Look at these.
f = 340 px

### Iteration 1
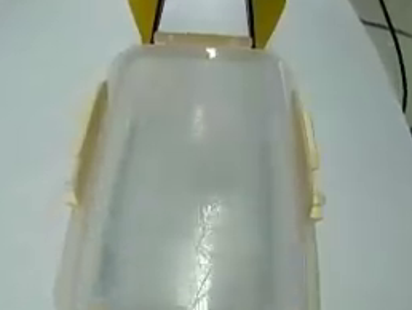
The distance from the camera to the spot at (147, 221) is 17 cm.
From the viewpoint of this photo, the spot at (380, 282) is 20 cm away.
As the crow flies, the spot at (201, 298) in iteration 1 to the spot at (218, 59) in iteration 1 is 14 cm.
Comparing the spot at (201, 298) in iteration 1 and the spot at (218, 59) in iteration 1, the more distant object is the spot at (218, 59) in iteration 1.

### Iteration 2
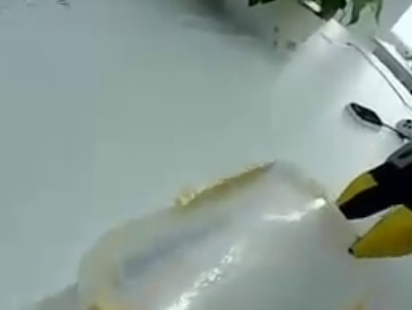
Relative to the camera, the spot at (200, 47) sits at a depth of 48 cm.

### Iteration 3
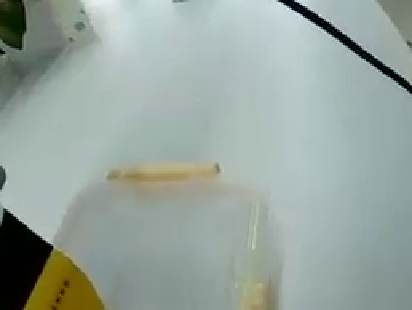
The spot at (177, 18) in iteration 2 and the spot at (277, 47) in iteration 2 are 21 cm apart.

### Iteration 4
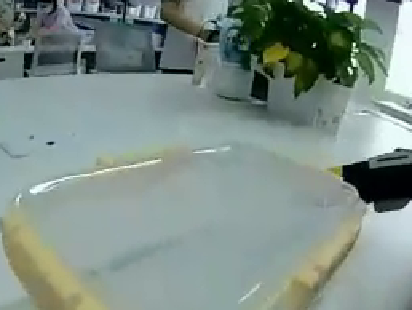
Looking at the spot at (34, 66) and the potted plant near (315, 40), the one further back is the spot at (34, 66).
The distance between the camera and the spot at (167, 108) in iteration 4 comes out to 67 cm.
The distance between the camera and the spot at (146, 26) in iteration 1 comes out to 20 cm.
